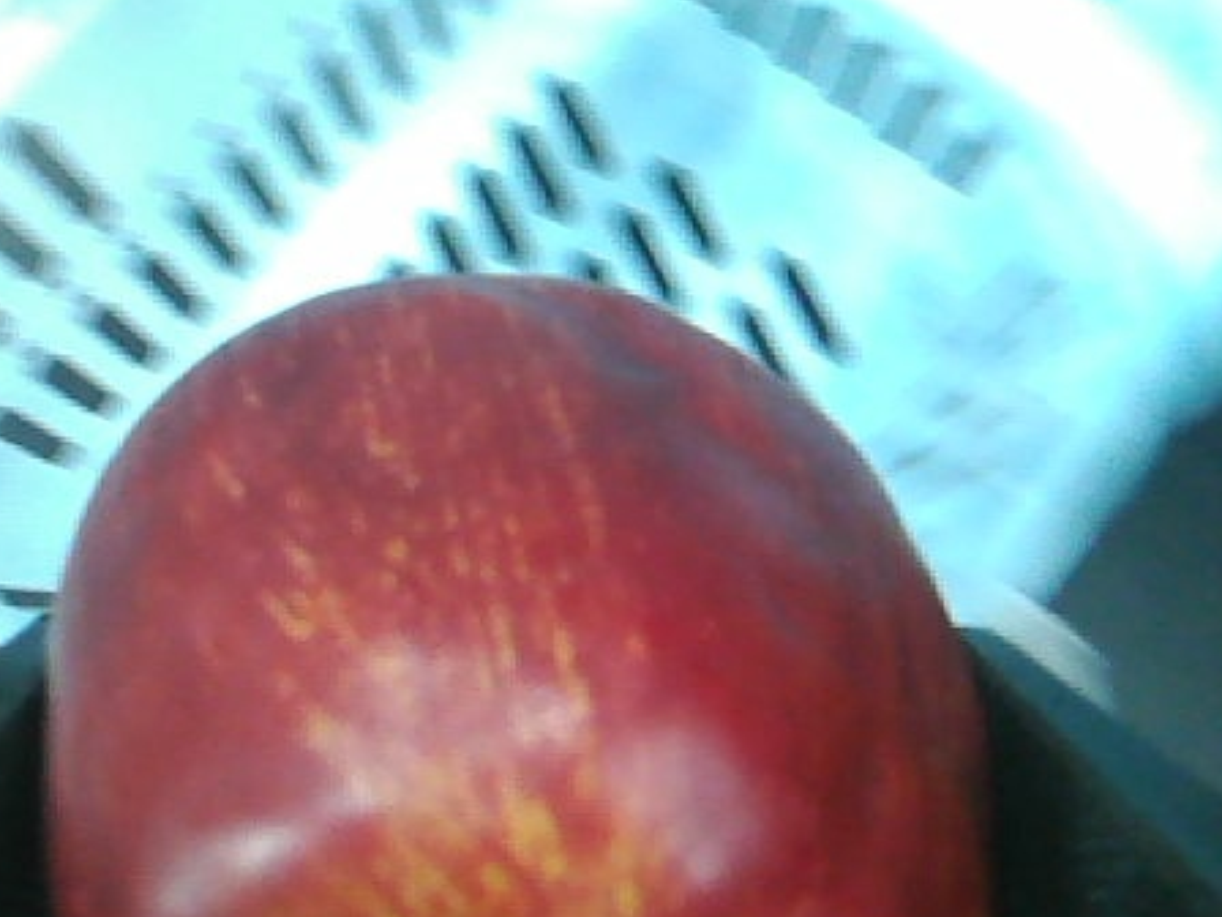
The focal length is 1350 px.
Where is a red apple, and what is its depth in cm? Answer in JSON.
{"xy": [514, 705], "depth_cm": 8.1}
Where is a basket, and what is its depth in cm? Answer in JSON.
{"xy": [77, 113], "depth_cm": 26.6}
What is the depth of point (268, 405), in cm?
9.9
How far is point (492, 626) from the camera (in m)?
0.084
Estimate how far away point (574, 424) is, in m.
0.095
